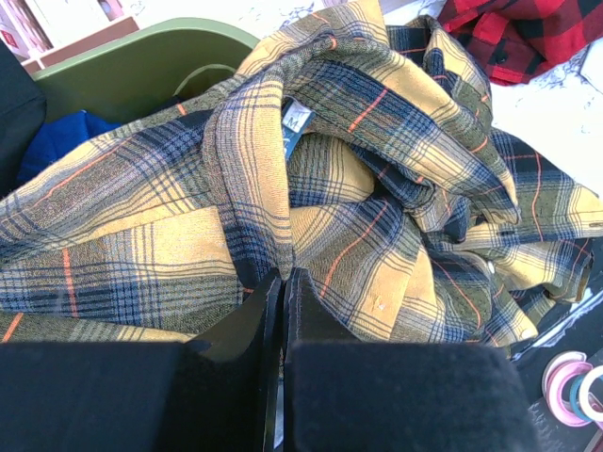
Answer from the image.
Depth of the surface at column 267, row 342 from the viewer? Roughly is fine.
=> Around 3 in.
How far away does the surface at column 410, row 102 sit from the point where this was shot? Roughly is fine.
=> Around 8 in.
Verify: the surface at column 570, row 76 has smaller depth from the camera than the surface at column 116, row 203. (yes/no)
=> No.
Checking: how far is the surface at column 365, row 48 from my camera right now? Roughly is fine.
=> Around 7 in.
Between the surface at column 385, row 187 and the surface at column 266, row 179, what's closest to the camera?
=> The surface at column 266, row 179.
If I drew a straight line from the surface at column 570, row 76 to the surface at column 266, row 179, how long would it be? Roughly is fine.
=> Around 20 in.
